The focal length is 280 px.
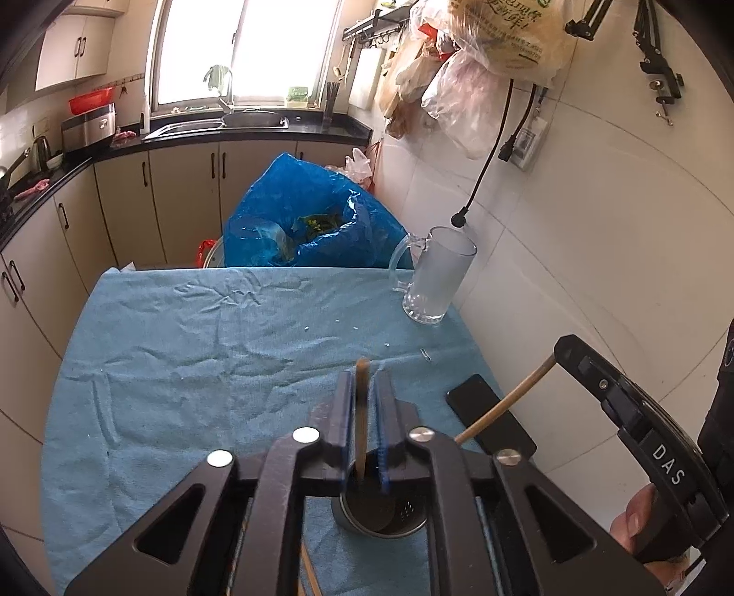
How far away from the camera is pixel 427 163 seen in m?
0.761

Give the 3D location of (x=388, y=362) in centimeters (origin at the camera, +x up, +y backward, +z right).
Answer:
(-8.0, -40.3, 3.5)

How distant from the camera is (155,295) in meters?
0.378

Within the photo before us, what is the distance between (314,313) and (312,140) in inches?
41.47

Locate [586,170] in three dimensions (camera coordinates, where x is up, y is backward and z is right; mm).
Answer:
(224, -315, 364)

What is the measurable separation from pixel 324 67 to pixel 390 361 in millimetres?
1781

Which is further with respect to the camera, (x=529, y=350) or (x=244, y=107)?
(x=244, y=107)

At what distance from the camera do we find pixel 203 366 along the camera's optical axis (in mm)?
324

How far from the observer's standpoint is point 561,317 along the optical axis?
1.326ft

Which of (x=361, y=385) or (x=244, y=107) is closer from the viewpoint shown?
(x=361, y=385)

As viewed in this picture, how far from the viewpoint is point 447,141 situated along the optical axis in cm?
65.3

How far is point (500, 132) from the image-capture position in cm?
45.9

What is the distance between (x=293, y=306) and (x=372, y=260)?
0.258 metres

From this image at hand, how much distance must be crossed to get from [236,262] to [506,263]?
599 mm

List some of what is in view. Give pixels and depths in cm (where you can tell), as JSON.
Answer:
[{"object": "chopstick", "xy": [361, 413]}, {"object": "glass mug", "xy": [434, 280]}, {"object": "metal holder", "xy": [381, 514], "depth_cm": 20.8}, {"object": "blue cloth", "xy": [207, 349], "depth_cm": 34.4}]

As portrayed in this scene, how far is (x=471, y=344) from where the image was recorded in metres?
0.467

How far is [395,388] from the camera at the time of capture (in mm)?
375

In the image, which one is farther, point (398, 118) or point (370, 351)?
point (398, 118)
